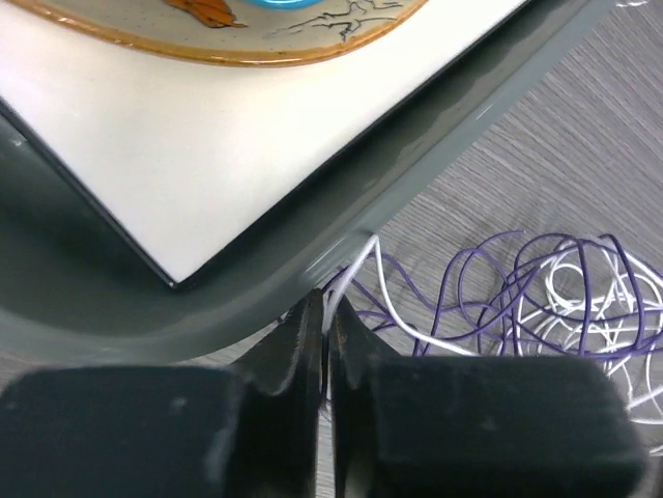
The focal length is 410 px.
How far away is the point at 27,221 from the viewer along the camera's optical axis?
117 millimetres

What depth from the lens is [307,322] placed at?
4.26 inches

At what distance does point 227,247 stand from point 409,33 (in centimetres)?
9.5

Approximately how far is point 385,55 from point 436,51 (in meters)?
0.020

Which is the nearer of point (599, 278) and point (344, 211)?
point (344, 211)

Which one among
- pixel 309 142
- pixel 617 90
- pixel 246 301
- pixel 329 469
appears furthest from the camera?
pixel 617 90

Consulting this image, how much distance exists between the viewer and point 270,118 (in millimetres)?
128

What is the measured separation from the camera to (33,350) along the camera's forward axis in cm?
9.1

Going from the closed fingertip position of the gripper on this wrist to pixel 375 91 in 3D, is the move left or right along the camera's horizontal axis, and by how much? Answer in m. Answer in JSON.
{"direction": "right", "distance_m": 0.018}

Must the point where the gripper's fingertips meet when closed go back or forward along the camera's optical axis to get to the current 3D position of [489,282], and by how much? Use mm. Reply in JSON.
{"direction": "forward", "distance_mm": 68}

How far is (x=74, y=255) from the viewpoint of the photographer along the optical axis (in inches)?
4.70

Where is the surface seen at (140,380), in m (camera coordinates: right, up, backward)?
(-0.016, -0.011, -0.034)

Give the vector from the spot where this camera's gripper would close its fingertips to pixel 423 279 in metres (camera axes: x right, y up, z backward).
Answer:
(0.048, 0.004, -0.053)

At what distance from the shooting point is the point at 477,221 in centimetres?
20.8

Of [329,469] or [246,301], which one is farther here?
[329,469]

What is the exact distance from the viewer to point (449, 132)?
0.124 m

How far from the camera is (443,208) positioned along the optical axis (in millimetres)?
199

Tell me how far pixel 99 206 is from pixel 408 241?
13.1 cm

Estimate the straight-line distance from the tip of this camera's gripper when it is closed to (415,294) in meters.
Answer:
0.070

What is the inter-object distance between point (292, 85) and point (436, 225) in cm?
10.4

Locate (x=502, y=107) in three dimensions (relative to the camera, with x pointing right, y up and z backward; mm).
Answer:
(55, 46, -129)

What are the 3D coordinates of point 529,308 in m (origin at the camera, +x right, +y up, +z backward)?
(0.112, -0.033, -0.230)

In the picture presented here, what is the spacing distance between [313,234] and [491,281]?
0.438ft

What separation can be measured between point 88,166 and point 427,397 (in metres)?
0.117

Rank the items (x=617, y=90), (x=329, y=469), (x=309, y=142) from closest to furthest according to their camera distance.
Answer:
1. (x=309, y=142)
2. (x=329, y=469)
3. (x=617, y=90)

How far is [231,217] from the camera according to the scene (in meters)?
0.130

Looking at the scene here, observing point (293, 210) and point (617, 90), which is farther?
point (617, 90)
